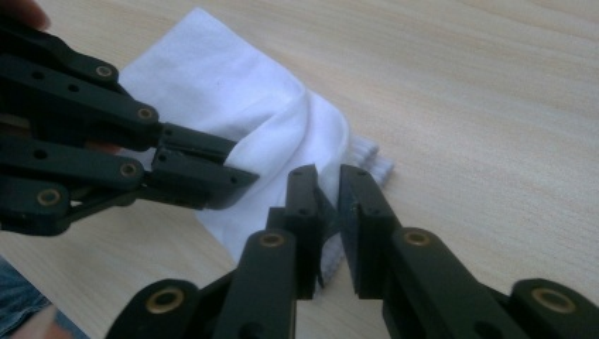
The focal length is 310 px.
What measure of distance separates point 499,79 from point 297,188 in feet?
0.376

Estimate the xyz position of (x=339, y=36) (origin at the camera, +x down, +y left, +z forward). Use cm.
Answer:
(-7.2, -2.2, 16.5)

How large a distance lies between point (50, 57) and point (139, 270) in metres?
0.112

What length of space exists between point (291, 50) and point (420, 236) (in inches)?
5.31

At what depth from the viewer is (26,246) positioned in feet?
0.638

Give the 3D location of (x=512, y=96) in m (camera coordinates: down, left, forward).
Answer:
(-0.032, -0.094, 0.135)

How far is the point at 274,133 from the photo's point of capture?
12.2 cm

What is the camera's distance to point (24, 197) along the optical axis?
0.087 meters

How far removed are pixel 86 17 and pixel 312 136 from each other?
0.704 ft

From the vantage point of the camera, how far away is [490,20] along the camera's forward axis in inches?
5.68

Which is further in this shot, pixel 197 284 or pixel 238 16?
pixel 238 16

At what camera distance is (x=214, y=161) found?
112mm

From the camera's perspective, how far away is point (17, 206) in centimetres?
8.5

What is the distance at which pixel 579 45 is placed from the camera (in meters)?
0.131

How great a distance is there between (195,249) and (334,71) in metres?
0.119

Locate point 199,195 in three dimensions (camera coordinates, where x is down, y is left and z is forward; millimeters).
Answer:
(9, 35, 108)

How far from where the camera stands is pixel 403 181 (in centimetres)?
14.0

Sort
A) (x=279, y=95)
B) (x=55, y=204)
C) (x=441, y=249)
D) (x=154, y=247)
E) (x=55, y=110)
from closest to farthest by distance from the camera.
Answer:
(x=441, y=249) → (x=55, y=204) → (x=55, y=110) → (x=279, y=95) → (x=154, y=247)

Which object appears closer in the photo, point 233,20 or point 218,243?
point 218,243

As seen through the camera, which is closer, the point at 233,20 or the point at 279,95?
the point at 279,95

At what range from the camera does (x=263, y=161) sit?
117mm

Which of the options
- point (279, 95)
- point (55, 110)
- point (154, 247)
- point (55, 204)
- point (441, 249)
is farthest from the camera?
point (154, 247)

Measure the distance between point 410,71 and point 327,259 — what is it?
9.8 centimetres
